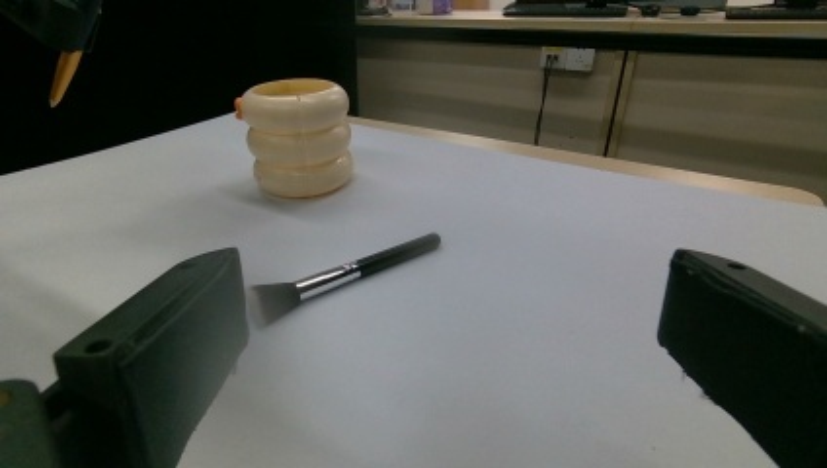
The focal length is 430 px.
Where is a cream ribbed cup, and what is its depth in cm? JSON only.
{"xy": [291, 110], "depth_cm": 37.0}
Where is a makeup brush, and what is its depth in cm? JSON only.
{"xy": [279, 297], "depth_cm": 27.0}
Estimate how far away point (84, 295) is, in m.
0.295
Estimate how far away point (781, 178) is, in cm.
125.5
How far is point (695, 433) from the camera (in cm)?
19.1
